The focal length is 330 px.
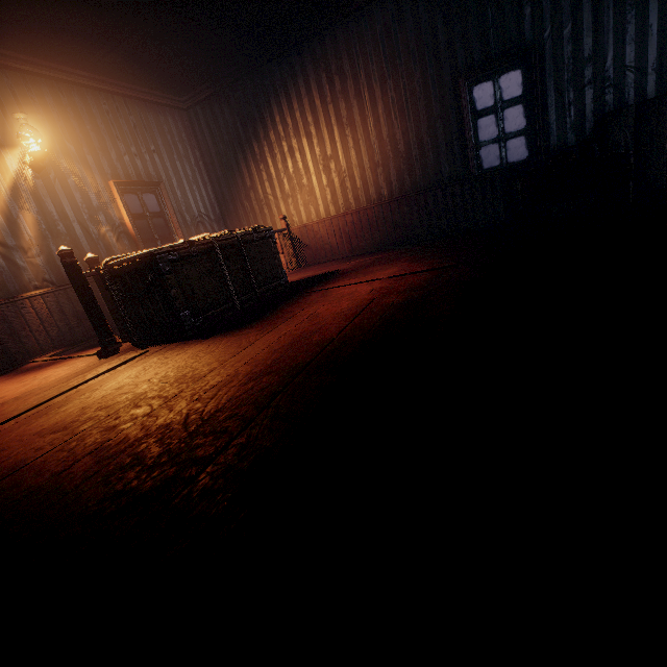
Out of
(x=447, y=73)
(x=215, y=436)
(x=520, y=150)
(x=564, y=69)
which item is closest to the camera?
(x=215, y=436)

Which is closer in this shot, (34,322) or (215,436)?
(215,436)

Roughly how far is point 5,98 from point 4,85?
17 centimetres

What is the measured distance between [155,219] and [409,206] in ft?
17.1

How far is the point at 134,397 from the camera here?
2.06 m

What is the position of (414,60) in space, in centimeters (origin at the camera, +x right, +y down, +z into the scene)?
(129, -435, 532)

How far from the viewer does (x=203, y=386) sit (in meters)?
1.94

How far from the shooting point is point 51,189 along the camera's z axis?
16.0ft

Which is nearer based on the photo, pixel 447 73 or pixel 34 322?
pixel 34 322

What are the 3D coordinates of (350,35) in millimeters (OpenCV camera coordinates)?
(285, -4935, 5531)

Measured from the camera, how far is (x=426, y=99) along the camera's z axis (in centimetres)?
545

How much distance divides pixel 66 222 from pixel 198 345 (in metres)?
3.94

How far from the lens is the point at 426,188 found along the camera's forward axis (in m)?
5.94

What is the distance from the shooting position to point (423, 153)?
5.76m

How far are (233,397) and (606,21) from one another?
21.6ft

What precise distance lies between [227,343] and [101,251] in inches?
166

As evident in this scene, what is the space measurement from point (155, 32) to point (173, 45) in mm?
417

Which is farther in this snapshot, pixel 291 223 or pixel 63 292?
pixel 291 223

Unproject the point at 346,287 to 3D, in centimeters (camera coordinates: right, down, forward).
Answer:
(15, -52, 373)

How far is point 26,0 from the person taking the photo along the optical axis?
12.6ft

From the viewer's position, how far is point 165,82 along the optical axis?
6293 millimetres

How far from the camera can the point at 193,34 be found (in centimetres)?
519

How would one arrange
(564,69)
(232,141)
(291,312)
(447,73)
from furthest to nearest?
(232,141) → (447,73) → (564,69) → (291,312)
